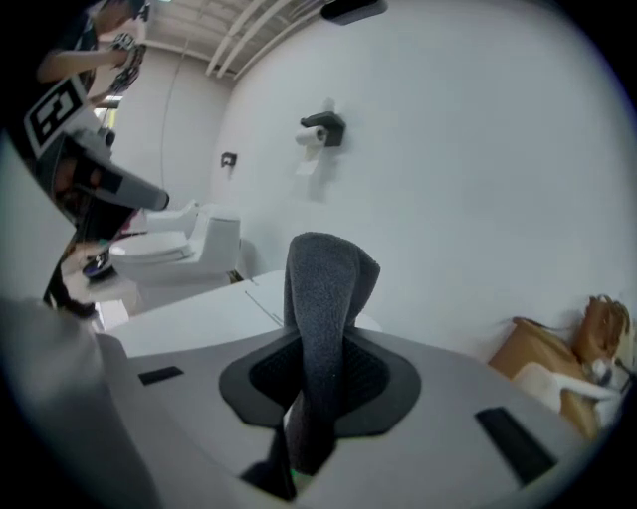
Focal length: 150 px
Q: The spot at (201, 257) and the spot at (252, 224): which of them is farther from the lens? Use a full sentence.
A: Of the spot at (201, 257) and the spot at (252, 224), the one with the larger depth is the spot at (252, 224).
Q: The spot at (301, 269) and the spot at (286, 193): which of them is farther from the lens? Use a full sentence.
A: Of the spot at (301, 269) and the spot at (286, 193), the one with the larger depth is the spot at (286, 193).
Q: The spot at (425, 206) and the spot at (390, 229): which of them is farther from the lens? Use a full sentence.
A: Of the spot at (425, 206) and the spot at (390, 229), the one with the larger depth is the spot at (390, 229).
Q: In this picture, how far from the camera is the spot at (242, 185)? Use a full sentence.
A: The depth of the spot at (242, 185) is 98.3 centimetres.
